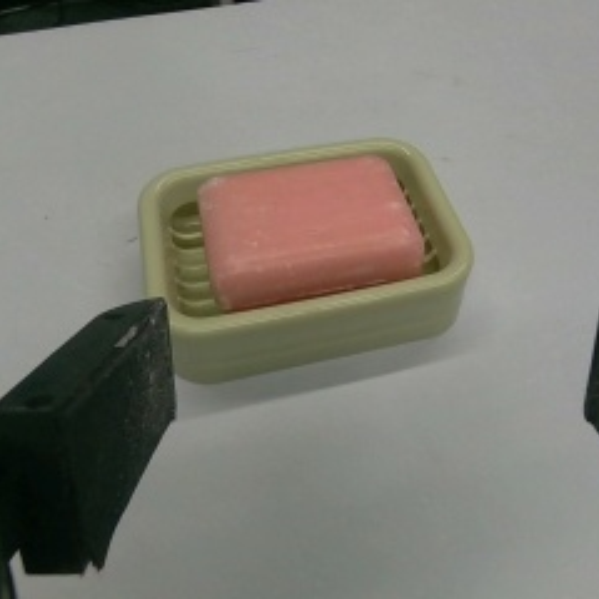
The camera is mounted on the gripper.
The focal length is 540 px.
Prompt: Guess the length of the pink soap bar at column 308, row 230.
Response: approx. 3.0 in

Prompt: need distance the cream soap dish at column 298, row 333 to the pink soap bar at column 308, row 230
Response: approx. 1.4 in

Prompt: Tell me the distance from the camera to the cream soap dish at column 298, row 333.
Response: approx. 7.6 in

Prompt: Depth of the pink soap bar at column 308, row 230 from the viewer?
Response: approx. 7.5 in

